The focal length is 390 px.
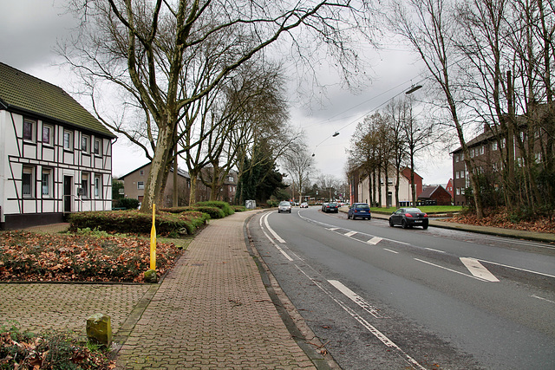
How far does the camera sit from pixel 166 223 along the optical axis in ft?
48.5

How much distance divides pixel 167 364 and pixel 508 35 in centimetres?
2148

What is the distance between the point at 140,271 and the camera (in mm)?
7656

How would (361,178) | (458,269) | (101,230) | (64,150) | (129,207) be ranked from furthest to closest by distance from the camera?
(361,178) > (129,207) > (64,150) > (101,230) > (458,269)

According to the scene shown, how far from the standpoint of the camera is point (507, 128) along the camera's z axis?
2305cm

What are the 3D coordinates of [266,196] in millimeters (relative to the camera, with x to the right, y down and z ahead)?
(-1984, 2063, 70625)

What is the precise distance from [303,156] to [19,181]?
52.3 m

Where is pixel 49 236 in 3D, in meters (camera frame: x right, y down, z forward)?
(-6.85, 1.54, 11.62)

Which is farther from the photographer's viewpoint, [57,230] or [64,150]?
[64,150]

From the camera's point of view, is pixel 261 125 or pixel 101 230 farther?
pixel 261 125

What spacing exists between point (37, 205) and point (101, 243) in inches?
497

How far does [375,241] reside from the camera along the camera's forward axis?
51.3ft

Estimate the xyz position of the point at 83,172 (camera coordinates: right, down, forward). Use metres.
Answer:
(-12.13, -0.81, 24.16)

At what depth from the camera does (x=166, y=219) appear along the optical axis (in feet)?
48.8

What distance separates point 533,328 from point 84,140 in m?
25.5

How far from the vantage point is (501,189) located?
995 inches

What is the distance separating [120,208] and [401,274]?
3905cm

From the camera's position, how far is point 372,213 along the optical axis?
45.9 m

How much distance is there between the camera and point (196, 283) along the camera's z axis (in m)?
7.20

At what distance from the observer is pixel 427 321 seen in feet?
17.1

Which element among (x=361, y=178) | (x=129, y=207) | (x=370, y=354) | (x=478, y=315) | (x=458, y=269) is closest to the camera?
(x=370, y=354)

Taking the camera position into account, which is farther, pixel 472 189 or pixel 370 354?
pixel 472 189

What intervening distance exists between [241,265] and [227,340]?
202 inches
